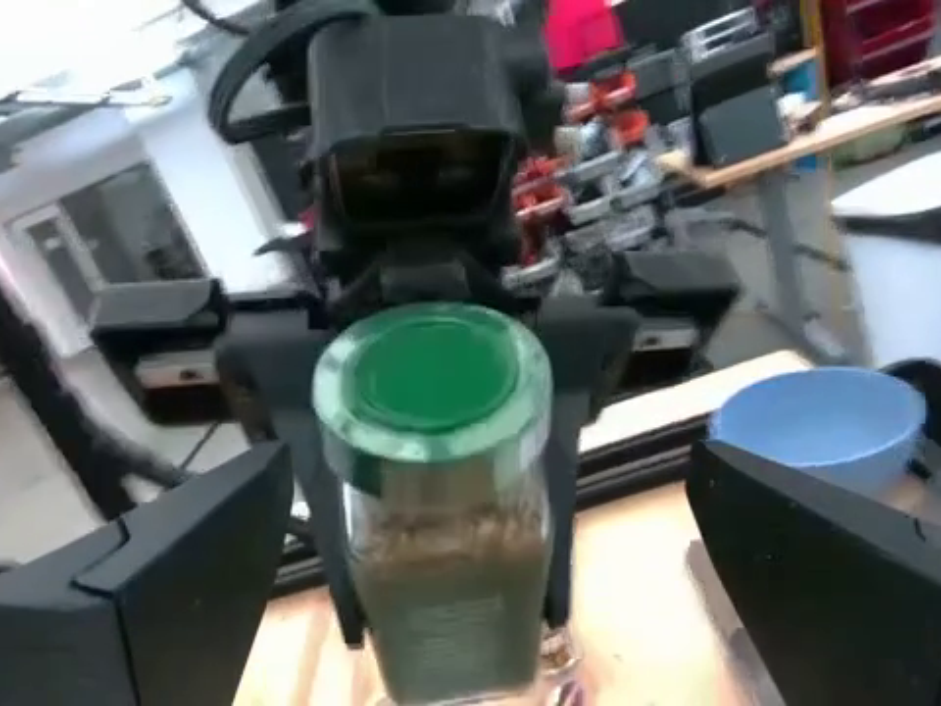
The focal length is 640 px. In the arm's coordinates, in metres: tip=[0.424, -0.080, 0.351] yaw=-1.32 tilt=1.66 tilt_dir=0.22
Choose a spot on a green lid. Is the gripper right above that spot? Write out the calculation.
Green lid: at (432, 377)
Spot straight below the gripper: (487, 464)
Error right in the picture ≈ -0.005 m
Error up in the picture ≈ 0.013 m
Picture right, in the arm's axes = (cos(yaw), sin(yaw)) = (cos(-1.32), sin(-1.32)) = (0.248, -0.969)
Picture up, in the arm's axes = (-sin(yaw), cos(yaw)) = (0.969, 0.248)
Move = error right * picture right + error up * picture up = -0.005 * (0.248, -0.969) + 0.013 * (0.969, 0.248) = (0.011, 0.008) m
Goal = tip + move = (0.424, -0.080) + (0.011, 0.008) = (0.435, -0.072) m
Distance to move = sqrt(0.011^2 + 0.008^2) = 0.014 m
Lined up (within 0.02 m)? 0.014 < 0.02, so yes
